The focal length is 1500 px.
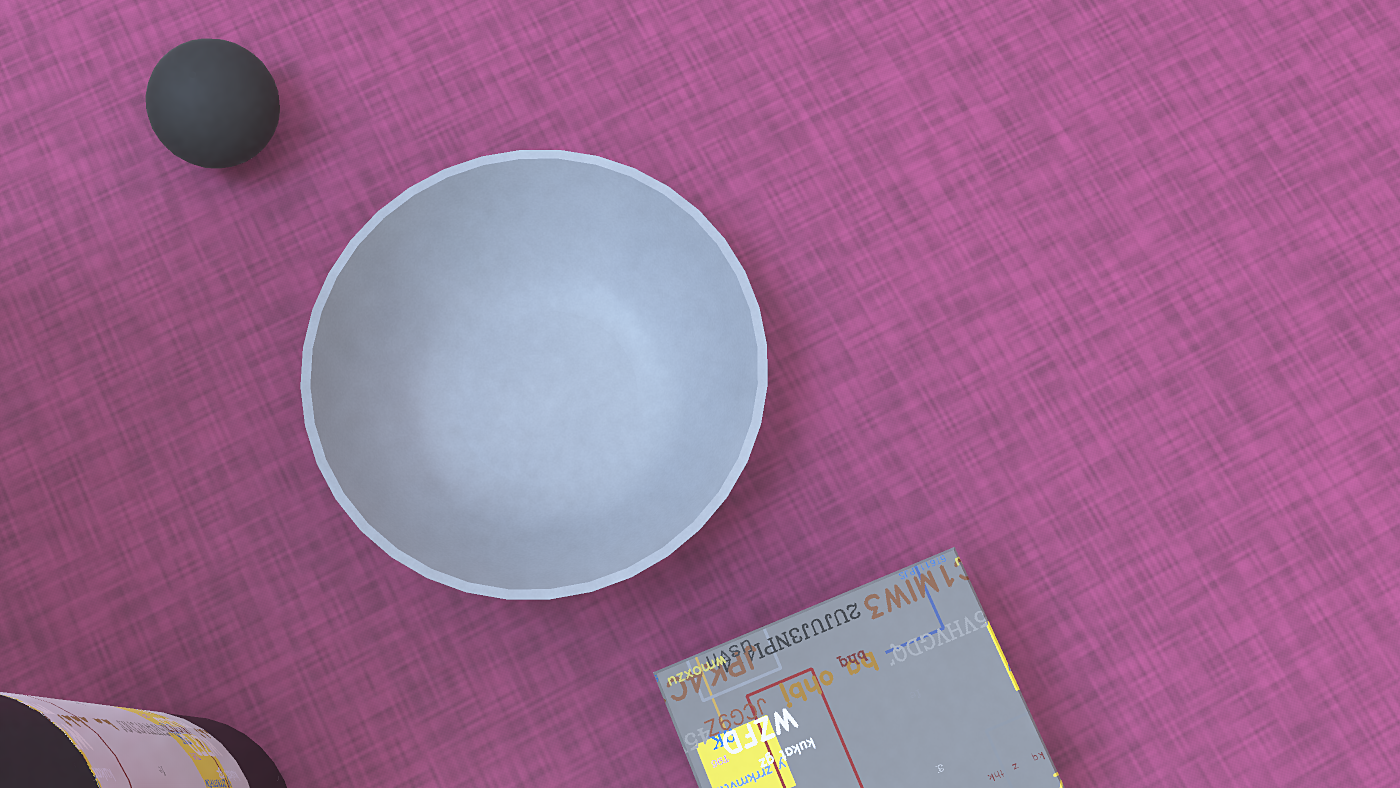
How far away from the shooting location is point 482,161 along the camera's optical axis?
475 millimetres

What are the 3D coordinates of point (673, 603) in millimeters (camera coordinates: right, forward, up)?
(-9, 482, -67)

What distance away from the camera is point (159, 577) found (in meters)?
0.485

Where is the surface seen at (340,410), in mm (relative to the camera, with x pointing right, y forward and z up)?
(-112, 467, -5)

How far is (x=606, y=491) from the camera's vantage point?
0.486m

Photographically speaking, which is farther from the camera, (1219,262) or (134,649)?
(1219,262)

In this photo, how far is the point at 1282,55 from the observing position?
53.0 cm

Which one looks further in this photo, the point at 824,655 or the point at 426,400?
the point at 426,400

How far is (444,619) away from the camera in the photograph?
1.578 ft

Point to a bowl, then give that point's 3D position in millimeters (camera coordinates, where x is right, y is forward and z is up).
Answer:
[534, 374], at (-55, 497, 6)

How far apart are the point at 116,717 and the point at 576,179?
212 mm

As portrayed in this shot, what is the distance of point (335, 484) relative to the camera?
0.449m

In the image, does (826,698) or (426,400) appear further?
(426,400)

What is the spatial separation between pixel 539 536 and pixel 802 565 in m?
0.085

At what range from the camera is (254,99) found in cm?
49.0

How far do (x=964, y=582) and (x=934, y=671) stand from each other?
0.088ft

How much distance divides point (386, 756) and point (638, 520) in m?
0.108

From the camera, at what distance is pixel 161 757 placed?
372mm
